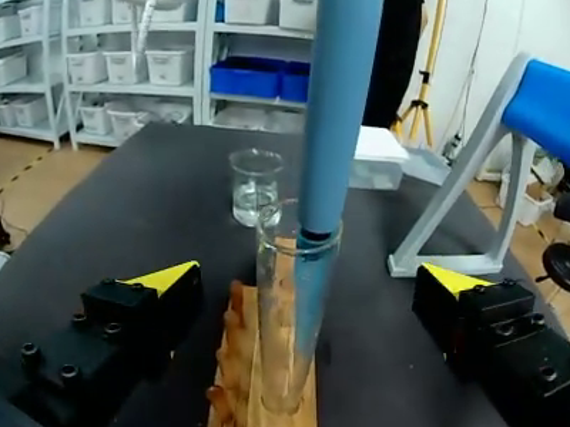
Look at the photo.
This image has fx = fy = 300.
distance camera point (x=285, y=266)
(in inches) 2.8 inches.
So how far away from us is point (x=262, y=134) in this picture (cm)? 63.9 centimeters.
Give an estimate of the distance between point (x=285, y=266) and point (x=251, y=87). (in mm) 1693 millimeters.
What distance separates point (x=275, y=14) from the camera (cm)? 143.2 centimeters.
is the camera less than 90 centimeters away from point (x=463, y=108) No.
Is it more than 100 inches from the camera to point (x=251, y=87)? No.
